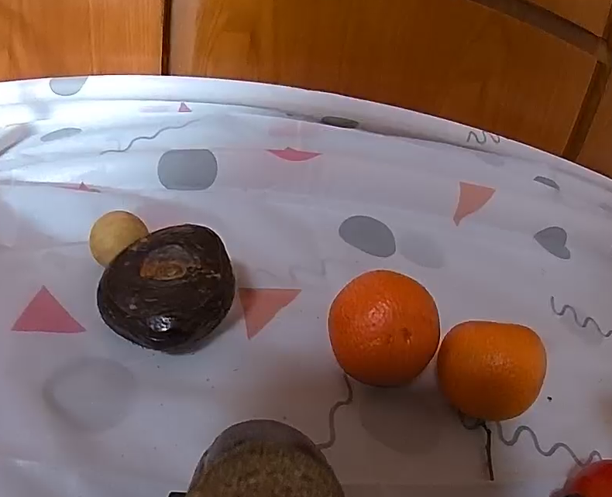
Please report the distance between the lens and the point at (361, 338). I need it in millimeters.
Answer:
148 millimeters
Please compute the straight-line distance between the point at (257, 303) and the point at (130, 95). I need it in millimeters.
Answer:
247 millimeters
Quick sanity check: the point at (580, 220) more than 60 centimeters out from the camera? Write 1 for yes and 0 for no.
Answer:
0
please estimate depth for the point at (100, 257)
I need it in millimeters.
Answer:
179 millimeters
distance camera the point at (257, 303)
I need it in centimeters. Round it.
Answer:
19 centimeters
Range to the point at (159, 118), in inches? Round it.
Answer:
13 inches
